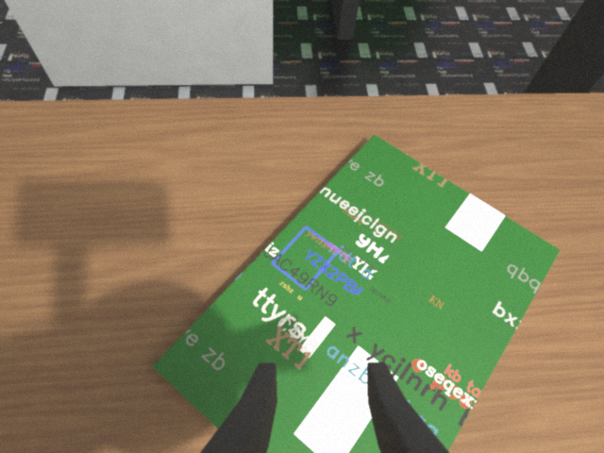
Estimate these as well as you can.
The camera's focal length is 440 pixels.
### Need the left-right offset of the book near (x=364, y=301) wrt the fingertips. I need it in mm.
right by 28 mm

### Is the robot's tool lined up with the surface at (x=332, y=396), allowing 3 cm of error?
no

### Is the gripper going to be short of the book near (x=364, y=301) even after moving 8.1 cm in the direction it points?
yes

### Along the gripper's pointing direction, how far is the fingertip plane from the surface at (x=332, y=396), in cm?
7.7 cm

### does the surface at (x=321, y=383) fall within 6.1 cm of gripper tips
no

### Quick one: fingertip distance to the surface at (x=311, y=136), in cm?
23.2 cm

